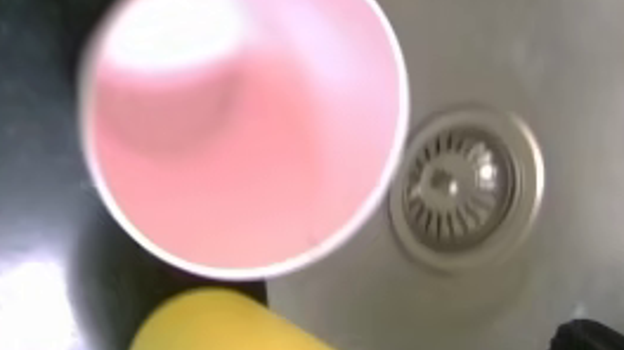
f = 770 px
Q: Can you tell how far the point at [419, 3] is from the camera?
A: Somewhere near 28.9 centimetres.
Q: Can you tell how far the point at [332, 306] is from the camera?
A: Somewhere near 29.3 centimetres.
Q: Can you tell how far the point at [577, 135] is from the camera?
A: Somewhere near 33.5 centimetres.
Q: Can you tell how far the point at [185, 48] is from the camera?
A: Somewhere near 24.1 centimetres.
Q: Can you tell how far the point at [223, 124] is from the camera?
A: Somewhere near 24.3 centimetres.
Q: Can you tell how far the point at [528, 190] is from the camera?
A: Somewhere near 32.7 centimetres.
